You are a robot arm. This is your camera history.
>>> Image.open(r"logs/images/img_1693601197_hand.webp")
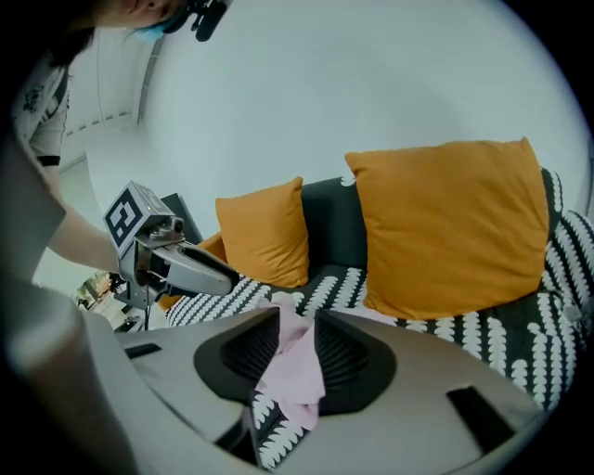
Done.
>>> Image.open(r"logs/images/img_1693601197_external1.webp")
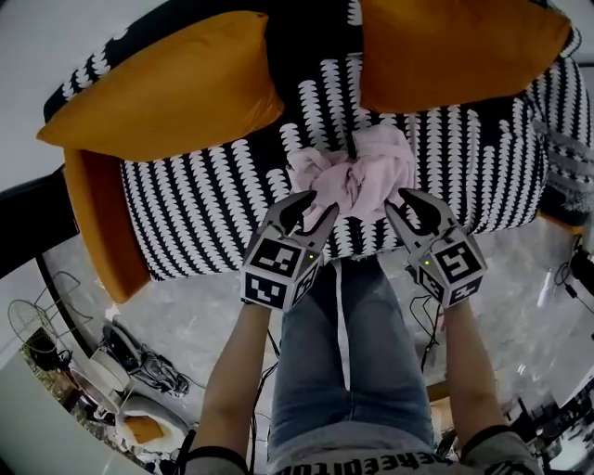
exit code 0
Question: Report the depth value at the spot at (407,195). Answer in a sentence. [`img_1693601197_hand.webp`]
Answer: The estimated depth of the spot at (407,195) from the camera is 23.5 centimetres.

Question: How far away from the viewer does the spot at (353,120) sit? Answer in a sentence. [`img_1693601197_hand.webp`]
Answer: From the lens, the spot at (353,120) is about 40.9 centimetres away.

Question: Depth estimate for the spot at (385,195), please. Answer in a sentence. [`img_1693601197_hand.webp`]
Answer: The range from the camera to the spot at (385,195) is 26.5 centimetres.

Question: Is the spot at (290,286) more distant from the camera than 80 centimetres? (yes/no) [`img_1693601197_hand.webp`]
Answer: no

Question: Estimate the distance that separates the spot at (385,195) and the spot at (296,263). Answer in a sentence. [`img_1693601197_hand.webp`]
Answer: The vector from the spot at (385,195) to the spot at (296,263) has a length of 32.9 centimetres.

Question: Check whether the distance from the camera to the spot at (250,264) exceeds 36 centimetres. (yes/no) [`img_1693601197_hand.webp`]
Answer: yes

